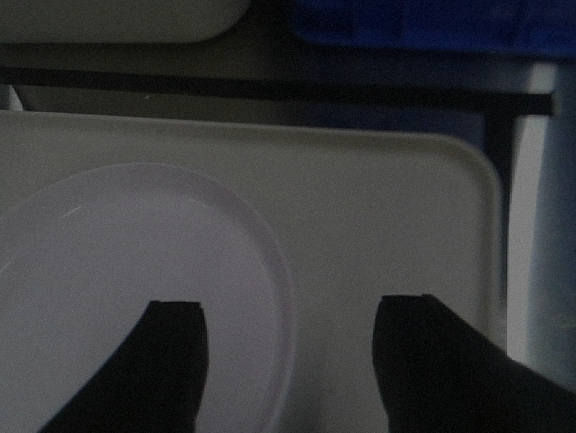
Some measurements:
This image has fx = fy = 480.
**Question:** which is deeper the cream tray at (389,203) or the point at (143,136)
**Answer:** point at (143,136)

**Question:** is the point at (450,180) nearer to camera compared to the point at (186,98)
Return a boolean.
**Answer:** true

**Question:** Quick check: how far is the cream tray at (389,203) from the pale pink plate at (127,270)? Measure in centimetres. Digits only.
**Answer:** 14.3

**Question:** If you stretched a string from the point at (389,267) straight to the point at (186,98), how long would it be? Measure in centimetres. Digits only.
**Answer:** 17.2

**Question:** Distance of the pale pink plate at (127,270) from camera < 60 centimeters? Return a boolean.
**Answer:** true

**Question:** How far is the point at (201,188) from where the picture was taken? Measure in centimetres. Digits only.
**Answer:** 26.0

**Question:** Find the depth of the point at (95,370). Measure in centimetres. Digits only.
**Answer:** 23.8

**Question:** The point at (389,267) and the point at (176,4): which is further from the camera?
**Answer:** point at (176,4)

